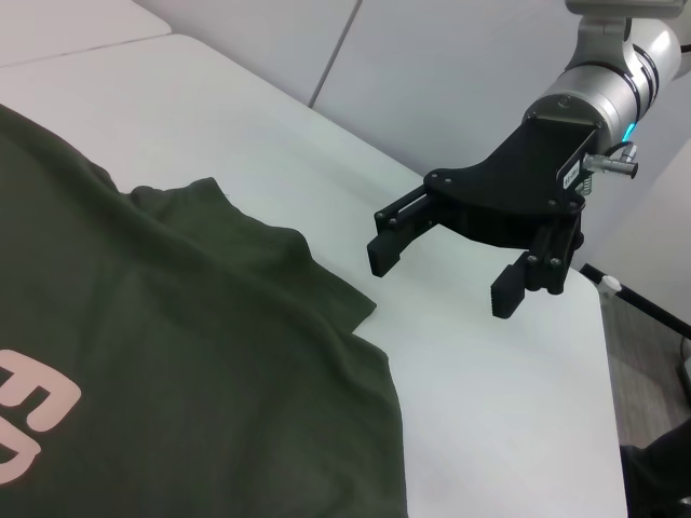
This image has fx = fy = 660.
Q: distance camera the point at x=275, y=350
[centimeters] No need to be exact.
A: Roughly 41 centimeters from the viewpoint.
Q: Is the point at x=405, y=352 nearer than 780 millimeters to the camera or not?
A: yes
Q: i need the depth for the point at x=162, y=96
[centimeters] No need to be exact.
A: I'd estimate 64 centimeters.
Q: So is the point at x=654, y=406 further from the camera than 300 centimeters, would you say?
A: no
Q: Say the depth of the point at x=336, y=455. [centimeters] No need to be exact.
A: 37 centimeters from the camera.
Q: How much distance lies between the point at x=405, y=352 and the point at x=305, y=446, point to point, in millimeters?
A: Roughly 143 millimeters.
